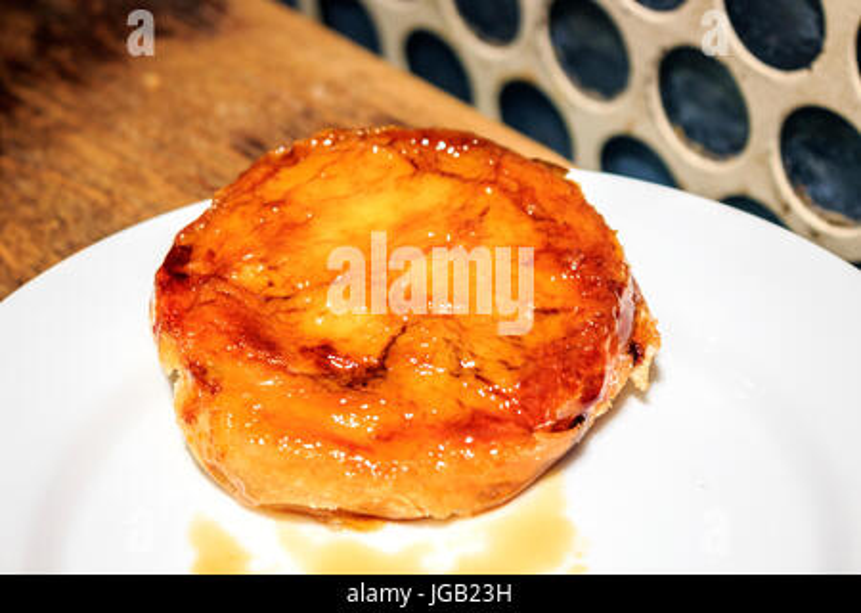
Give an estimate of the distance between the crema catalana pastry at (397, 324) and the surface at (372, 136).
(a) 20.0 cm (b) 40.0 cm (c) 10.0 cm (d) 5.0 cm
(d) 5.0 cm
Give an estimate of the distance between the surface at (236, 435) and the surface at (781, 249).
(a) 15.8 cm (b) 10.5 cm
(b) 10.5 cm
depth of the crema catalana pastry at (397, 324)
(a) 26.8 cm (b) 15.3 cm
(a) 26.8 cm
Depth to the surface at (307, 171), please.
(a) 58.1 cm (b) 113.8 cm (c) 29.6 cm (d) 15.1 cm
(c) 29.6 cm
What's the distance from my viewpoint to the surface at (236, 435)?
(a) 25.8 cm (b) 37.2 cm (c) 17.9 cm
(a) 25.8 cm
Find the distance between the surface at (781, 249) and the camera.
(a) 51.1 cm (b) 29.3 cm
(b) 29.3 cm
From where this photo was taken, how far away is the surface at (372, 136)?
(a) 30.4 cm (b) 59.6 cm
(a) 30.4 cm
